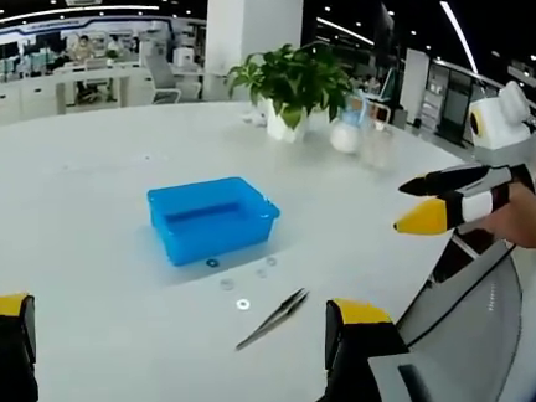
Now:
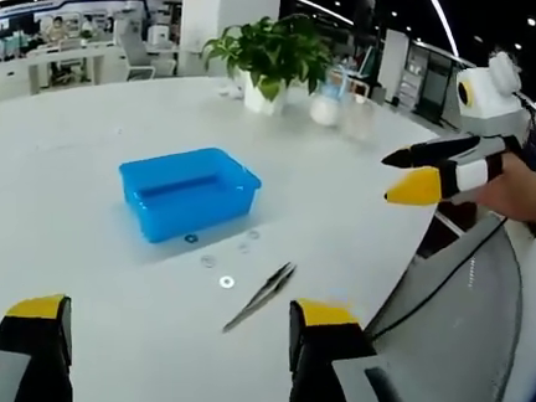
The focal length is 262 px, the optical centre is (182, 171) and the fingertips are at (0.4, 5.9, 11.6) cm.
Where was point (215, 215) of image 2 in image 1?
[235, 241]
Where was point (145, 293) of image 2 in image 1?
[166, 312]
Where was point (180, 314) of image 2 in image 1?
[198, 332]
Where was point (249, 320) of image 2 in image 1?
[261, 341]
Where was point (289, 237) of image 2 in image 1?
[305, 264]
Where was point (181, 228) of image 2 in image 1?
[203, 253]
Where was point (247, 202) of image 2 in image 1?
[266, 230]
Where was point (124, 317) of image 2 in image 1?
[144, 332]
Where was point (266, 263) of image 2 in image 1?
[280, 288]
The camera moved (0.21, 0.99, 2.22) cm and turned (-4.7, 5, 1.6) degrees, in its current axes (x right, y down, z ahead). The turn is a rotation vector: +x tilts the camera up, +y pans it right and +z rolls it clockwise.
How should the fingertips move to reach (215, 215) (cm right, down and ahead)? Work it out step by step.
Same point in image 1: (235, 241)
Lens distortion: small
With the camera's turn undone = (235, 241) rotated by (4.7, -5, -1.6) degrees = (212, 216)
Disparity in x = 212 - 215 = -3 px, too small to triangulate
Depth ≈ 33.8 cm
Right of the camera = (x - centre x) · depth / focal length = (215 - 182) · 33.8 / 262 = 4.3 cm
Down from the camera = (y - centre y) · depth / focal length = (215 - 171) · 33.8 / 262 = 5.7 cm
Offset = (right, down, depth) - fingertips = (4.3, 5.7, 33.8) - (0.4, 5.9, 11.6) = (3.9, -0.2, 22.2) cm
Between the fingers? no
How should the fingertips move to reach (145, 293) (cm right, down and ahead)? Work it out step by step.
Same point in image 1: (166, 312)
Lens distortion: too large to triangulate
Depth ≈ 25.3 cm
Right of the camera ≈ -3.9 cm
Down from the camera ≈ 12.8 cm
Offset = (right, down, depth) - fingertips = (-3.9, 12.8, 25.3) - (0.4, 5.9, 11.6) = (-4.3, 6.9, 13.7) cm
Between the fingers? no
